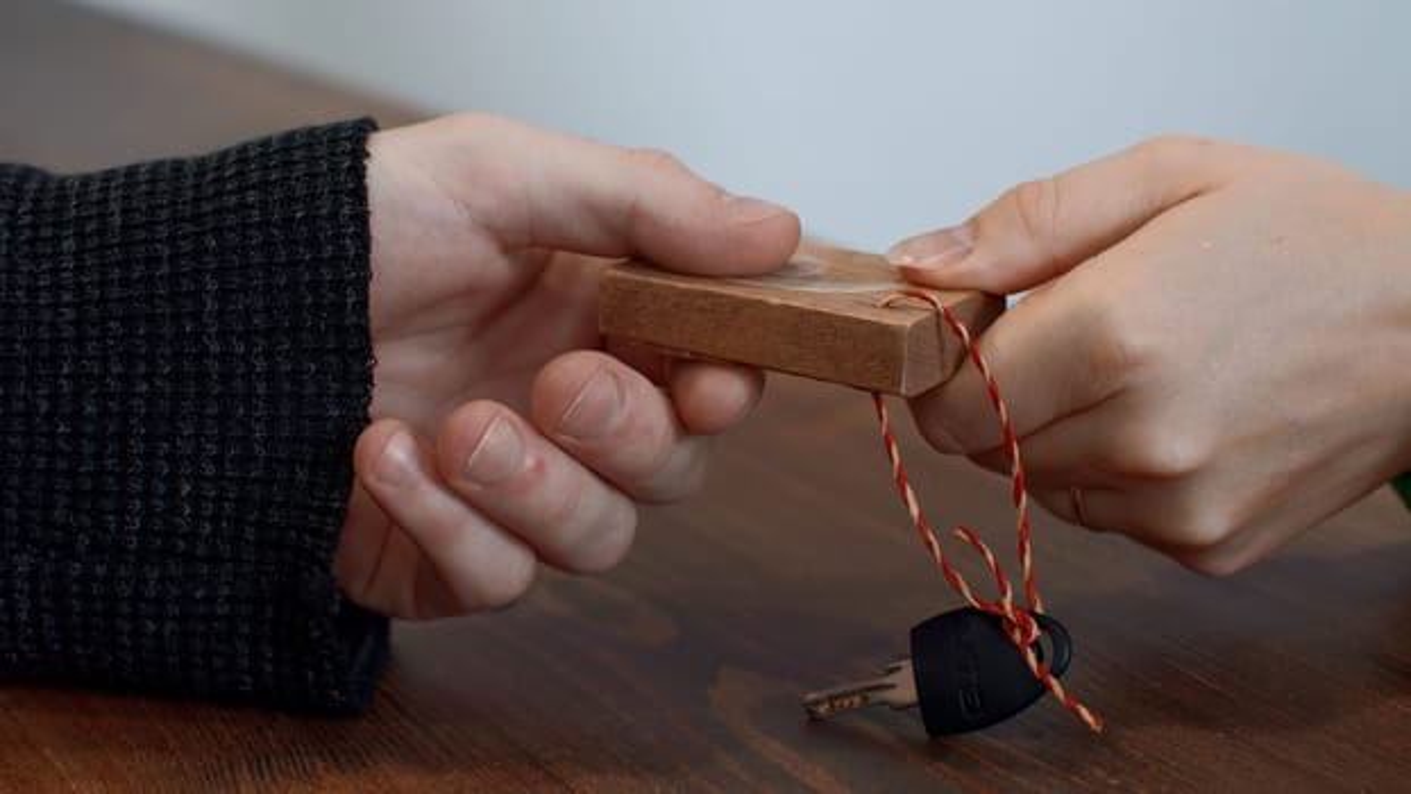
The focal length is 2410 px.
Less than 15 in from the camera: is that where the red and white twine is?
=> No.
Is the silver key blade more distant from the camera than 40 in?
=> No.
Compare the surface at x=786, y=522 with the rectangular wood block: which one is closer to the camera?
=> The rectangular wood block.
Check: the key at x=953, y=674 nearer than 29 in to camera?
=> Yes.
What depth does the camera see the surface at x=1289, y=436 at, in inches? Roughly is fine.
=> 20 in.
Distance, the silver key blade at x=867, y=693 to the rectangular wood block at x=799, y=321, in inches? Roughly is fine.
=> 3 in.
Depth reading at the surface at x=974, y=663, in inches? Roughly is fine.
=> 19 in.
Give the depth of the surface at x=1378, y=629 relative to the camera. [inches] Roughly is fine.
=> 21 in.
